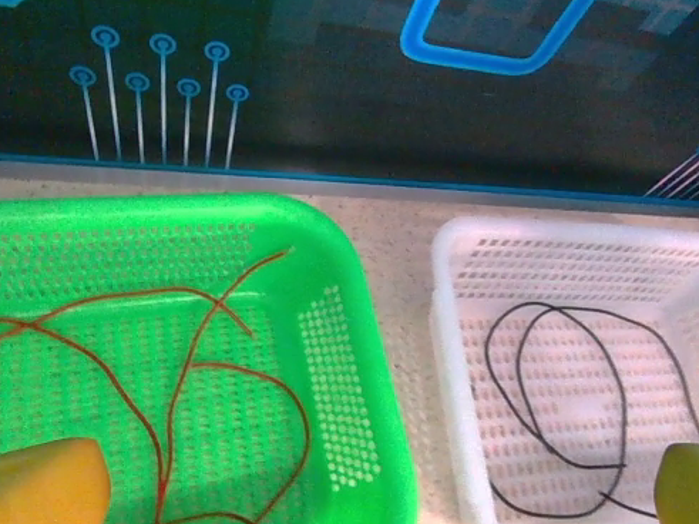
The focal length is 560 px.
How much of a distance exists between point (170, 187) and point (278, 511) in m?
0.285

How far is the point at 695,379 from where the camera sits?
530 millimetres

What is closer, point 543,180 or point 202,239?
point 202,239

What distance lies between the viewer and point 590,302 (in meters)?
0.538

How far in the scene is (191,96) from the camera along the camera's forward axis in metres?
0.437

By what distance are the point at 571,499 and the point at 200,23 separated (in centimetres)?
46.5

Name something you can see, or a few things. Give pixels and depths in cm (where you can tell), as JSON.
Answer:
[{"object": "white basket", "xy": [464, 397], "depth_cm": 35.5}, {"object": "green basket", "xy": [373, 413], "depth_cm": 35.1}, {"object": "looped black cable", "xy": [571, 397]}]

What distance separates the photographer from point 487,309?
0.504m

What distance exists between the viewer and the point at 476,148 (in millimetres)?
546

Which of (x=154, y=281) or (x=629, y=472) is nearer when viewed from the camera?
(x=154, y=281)

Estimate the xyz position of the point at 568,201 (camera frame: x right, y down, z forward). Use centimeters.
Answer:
(25.3, -7.0, 62.9)

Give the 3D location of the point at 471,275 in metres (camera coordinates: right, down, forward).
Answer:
(0.105, 0.012, 0.472)

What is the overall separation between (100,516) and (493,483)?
40.1cm

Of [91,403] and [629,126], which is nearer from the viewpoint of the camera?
[91,403]

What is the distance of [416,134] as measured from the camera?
515mm

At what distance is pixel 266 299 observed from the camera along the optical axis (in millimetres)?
449

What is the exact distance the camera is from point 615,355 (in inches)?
20.71

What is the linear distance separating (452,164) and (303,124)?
166mm
